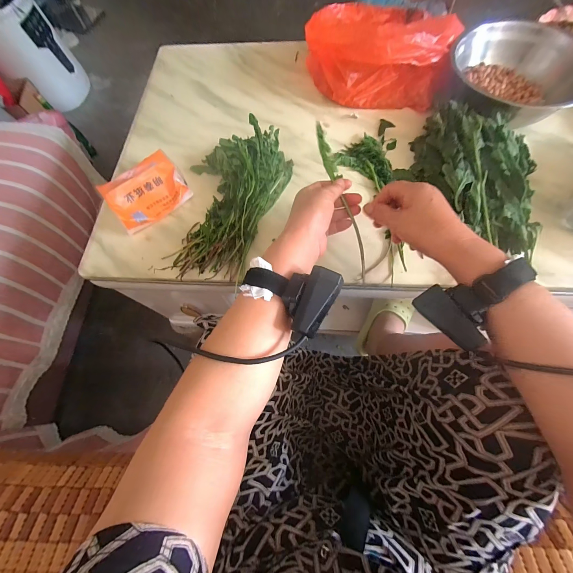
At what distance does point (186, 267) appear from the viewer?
1.362 feet

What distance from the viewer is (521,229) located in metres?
0.38

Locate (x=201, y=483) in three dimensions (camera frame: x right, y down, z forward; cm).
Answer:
(-6.4, 14.9, 19.6)

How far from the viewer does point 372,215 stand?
34.4 centimetres

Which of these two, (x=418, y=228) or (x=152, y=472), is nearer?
(x=152, y=472)

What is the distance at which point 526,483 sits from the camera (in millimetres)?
240

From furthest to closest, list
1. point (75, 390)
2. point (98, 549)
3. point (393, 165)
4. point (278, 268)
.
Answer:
point (75, 390)
point (393, 165)
point (278, 268)
point (98, 549)

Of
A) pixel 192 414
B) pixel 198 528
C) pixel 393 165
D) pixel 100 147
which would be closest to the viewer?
pixel 198 528

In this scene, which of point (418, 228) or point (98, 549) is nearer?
point (98, 549)

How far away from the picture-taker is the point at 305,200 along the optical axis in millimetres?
305

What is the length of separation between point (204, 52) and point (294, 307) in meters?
0.73

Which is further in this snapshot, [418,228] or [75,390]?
[75,390]

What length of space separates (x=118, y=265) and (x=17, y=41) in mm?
1562

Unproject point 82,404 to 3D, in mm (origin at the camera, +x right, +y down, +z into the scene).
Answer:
(-674, 389, 851)

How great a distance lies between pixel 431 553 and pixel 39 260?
104.6 cm

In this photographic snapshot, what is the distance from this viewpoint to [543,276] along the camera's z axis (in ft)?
1.27

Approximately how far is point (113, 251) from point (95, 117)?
4.601 ft

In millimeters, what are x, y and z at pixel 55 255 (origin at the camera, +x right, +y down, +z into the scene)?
(-688, -92, 770)

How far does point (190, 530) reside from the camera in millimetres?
170

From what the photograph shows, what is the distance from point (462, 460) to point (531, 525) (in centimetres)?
8.0

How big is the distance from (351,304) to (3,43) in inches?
73.38

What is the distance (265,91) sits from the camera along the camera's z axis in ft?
1.91

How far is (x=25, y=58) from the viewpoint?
3.907ft
